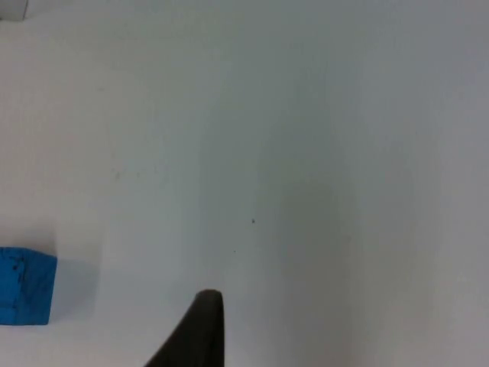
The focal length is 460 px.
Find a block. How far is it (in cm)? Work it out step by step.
Pixel: (27, 286)
Edge pixels: (28, 248), (28, 324)
Size in the image = 324 − 248 = 76 px
Real size ≈ 5.1 cm
Depth = focal length × real size ÷ size in the image = 460 × 5.1 ÷ 76 = 30.9 cm
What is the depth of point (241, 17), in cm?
40.7
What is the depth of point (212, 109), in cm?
38.4
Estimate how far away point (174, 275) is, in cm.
34.9
